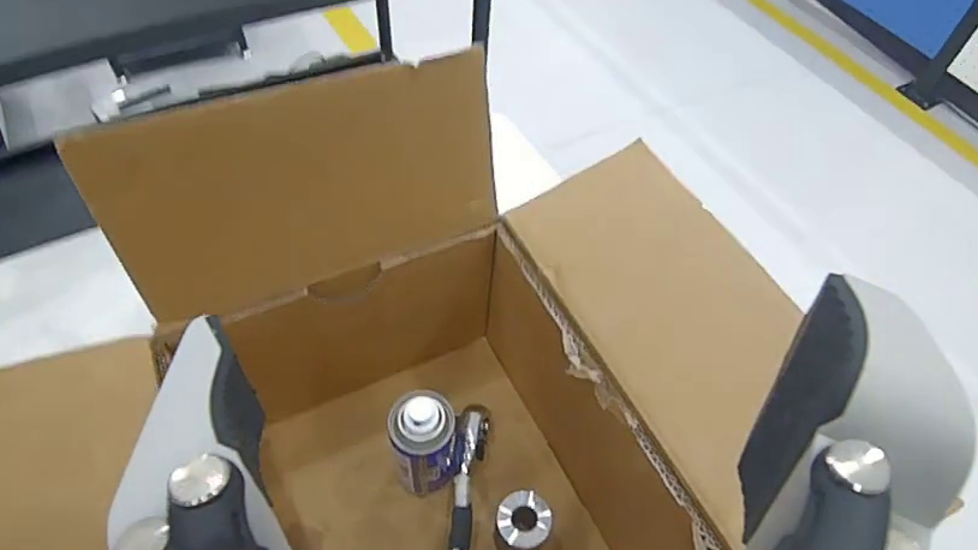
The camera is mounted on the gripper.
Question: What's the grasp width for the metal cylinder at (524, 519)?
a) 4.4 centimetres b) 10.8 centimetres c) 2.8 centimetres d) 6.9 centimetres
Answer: a

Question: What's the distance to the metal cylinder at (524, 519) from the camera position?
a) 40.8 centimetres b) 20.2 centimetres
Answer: a

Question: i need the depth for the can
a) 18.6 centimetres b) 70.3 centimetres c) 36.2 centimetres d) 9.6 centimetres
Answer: c

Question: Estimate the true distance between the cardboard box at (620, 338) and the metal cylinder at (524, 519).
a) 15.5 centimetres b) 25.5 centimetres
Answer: a

